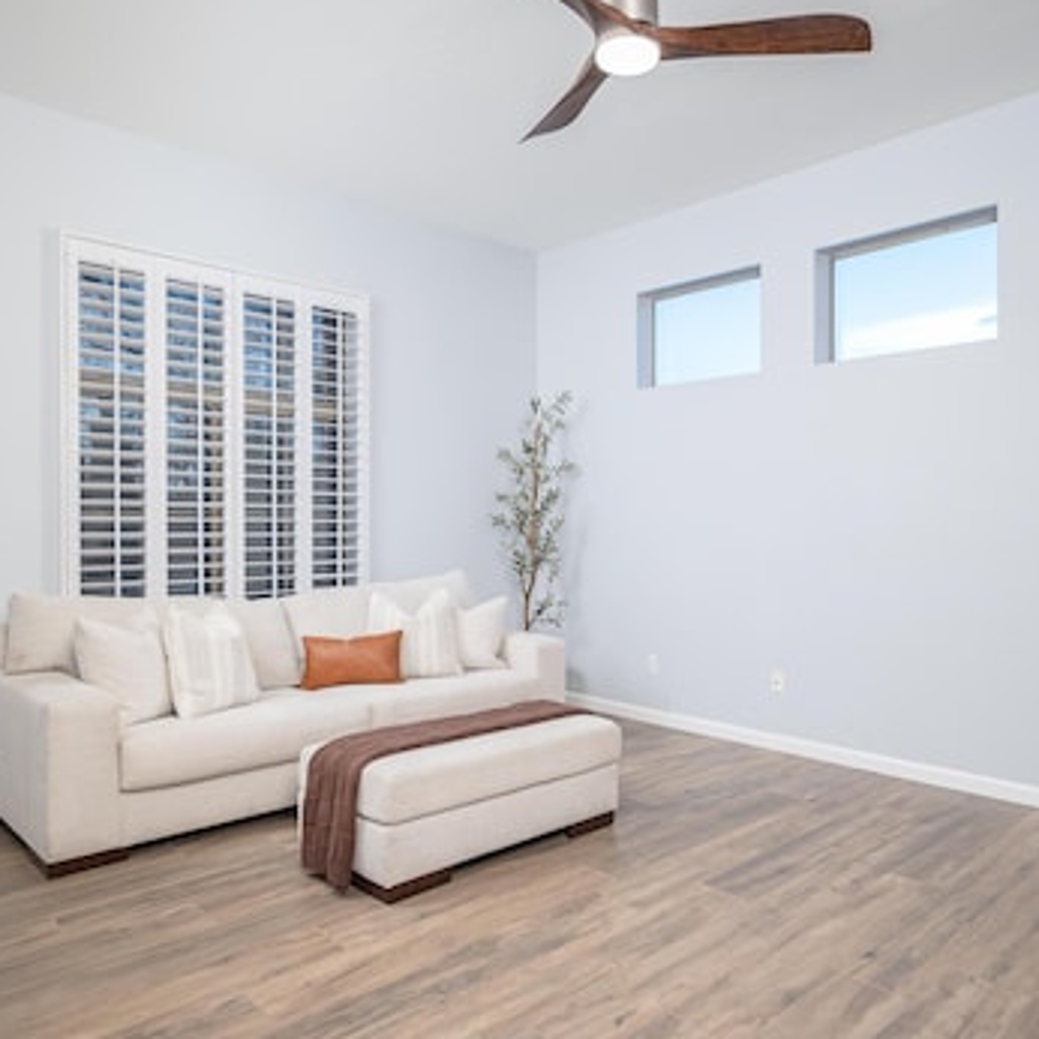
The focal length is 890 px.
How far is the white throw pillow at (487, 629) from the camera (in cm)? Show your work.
Opposite edges: (484, 600), (484, 669)
Physical span ≈ 36.2 cm
Span in pixels = 669 - 600 = 69 px
Depth = focal length * physical span / span in pixels = 890 * 36.2 / 69 = 466.9 cm
